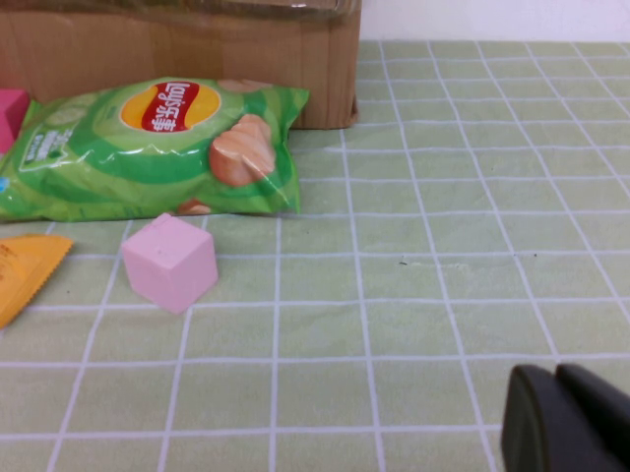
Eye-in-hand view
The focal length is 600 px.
how far past the spot at (197, 453) is the snack at (25, 276), depth-wise
Measure in centimeters. No need to be exact. Number only.
Answer: 6
how far past the spot at (604, 324) is the spot at (181, 24), depth-wise
Measure in centimeters. No need to be exact. Number only.
Answer: 10
Camera-to-pink cube at (169, 260) range? Measure in centimeters. No need to be exact. Number only.
Answer: 32
what depth is the spot at (244, 387) at
Measure in centimeters. No need to be exact. Number only.
Answer: 30
Estimate the distance between the camera and the spot at (184, 435). Measure in centimeters. No need to be exact. Number only.
Answer: 28
how much deeper in the frame is the spot at (540, 16) than the spot at (443, 236)
Measure in centimeters. No need to be exact. Number only.
Answer: 22
